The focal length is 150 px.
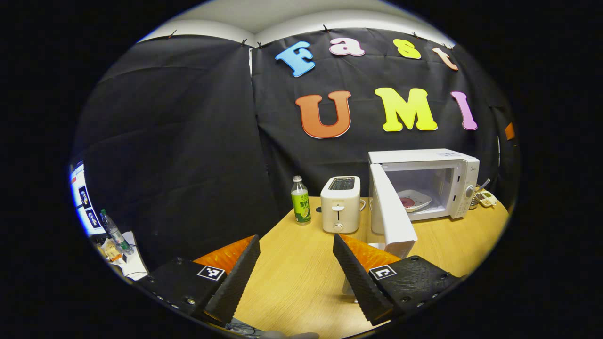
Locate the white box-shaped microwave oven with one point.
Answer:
(423, 183)

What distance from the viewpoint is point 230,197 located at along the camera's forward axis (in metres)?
0.682

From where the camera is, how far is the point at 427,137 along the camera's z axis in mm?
582

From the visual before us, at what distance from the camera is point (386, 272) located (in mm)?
61

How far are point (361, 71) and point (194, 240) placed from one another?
1333mm

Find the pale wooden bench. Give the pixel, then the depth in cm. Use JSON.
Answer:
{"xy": [301, 278], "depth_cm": 26.7}

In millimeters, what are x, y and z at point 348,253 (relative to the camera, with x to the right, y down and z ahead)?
(39, 74, 101)

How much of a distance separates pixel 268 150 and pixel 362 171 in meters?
0.528

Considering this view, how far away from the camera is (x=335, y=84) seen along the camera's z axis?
673 mm

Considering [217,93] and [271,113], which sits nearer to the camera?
[217,93]

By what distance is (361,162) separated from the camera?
2.380 feet

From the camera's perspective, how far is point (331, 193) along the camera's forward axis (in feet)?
1.390

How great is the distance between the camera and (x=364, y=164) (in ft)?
2.371

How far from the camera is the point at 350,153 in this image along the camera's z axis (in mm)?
734

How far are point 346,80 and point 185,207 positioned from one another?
1080 mm

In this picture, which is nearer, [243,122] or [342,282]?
[342,282]

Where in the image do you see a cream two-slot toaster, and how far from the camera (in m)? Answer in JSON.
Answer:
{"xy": [340, 203], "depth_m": 0.404}

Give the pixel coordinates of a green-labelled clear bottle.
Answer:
[300, 200]

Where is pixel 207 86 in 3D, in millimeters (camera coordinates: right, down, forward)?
(-470, -488, 536)

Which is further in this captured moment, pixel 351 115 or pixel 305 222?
pixel 351 115

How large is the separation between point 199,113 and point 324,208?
0.704 m
